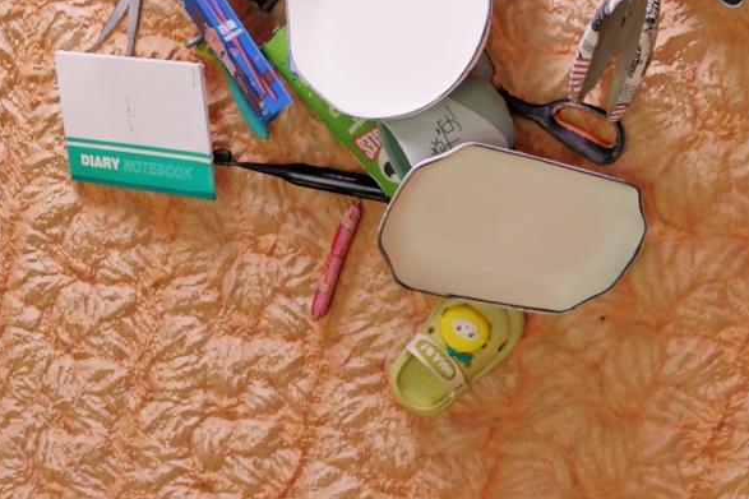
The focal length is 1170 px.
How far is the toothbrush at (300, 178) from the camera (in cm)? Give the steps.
Opposite edges: (212, 157), (385, 193)
True size across the line of sight: about 18.3 cm
Apparent size = sqrt((385 - 212)^2 + (193 - 157)^2) = 177 px
Distance = focal length * true size / apparent size = 1170 * 18.3 / 177 = 121.0 cm
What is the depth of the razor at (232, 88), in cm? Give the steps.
Opposite edges: (192, 38), (268, 138)
True size across the line of sight: about 13.0 cm
Apparent size = sqrt((268 - 192)^2 + (138 - 38)^2) = 126 px
Distance = focal length * true size / apparent size = 1170 * 13.0 / 126 = 120.7 cm
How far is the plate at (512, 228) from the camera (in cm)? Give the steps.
Opposite edges: (387, 204), (636, 257)
True size across the line of sight: about 23.2 cm
Apparent size = sqrt((636 - 387)^2 + (257 - 204)^2) = 255 px
Distance = focal length * true size / apparent size = 1170 * 23.2 / 255 = 106.4 cm
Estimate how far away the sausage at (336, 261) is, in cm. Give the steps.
Opposite edges: (356, 201), (315, 319)
True size across the line of sight: about 13.2 cm
Apparent size = sqrt((356 - 315)^2 + (319 - 201)^2) = 125 px
Distance = focal length * true size / apparent size = 1170 * 13.2 / 125 = 123.6 cm
